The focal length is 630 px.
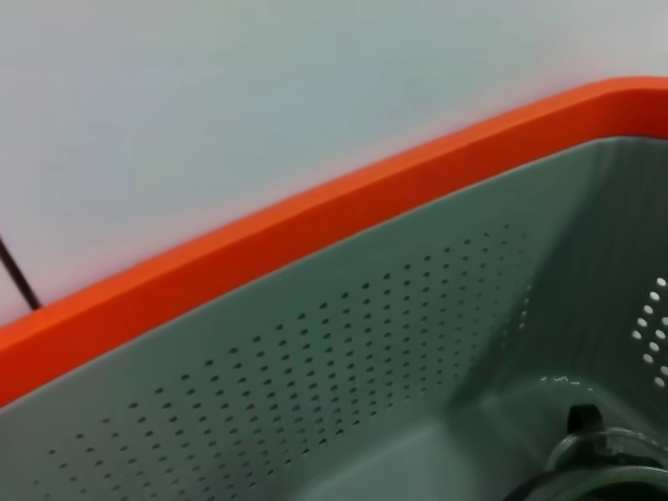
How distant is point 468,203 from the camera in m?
0.25

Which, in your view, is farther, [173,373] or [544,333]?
[544,333]

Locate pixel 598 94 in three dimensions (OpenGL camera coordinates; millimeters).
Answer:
(106, 62, -251)

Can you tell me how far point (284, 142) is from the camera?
0.691 ft

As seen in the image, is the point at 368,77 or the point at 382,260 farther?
the point at 382,260

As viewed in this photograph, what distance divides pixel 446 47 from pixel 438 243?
7.8cm

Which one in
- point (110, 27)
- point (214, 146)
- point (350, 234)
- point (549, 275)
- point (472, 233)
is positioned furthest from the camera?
point (549, 275)

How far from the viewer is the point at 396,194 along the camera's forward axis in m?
0.23

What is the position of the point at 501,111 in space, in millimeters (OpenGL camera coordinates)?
(68, 56, -250)

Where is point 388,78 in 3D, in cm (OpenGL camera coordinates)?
(2.1, 6.0, -21.6)

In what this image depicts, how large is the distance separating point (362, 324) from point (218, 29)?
0.451 feet

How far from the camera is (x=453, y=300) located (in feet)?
0.96

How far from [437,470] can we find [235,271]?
0.19m

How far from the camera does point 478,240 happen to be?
0.893 ft

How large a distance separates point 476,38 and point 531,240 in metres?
0.10

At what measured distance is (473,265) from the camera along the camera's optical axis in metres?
0.28

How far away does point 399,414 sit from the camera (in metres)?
0.34

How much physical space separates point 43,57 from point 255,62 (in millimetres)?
58

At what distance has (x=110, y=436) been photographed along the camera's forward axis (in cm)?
23.2

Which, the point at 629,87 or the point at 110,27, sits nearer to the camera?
the point at 110,27

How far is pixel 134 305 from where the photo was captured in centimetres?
20.1

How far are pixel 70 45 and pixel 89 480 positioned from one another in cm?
16.1

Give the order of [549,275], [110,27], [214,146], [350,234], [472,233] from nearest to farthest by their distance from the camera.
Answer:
1. [110,27]
2. [214,146]
3. [350,234]
4. [472,233]
5. [549,275]
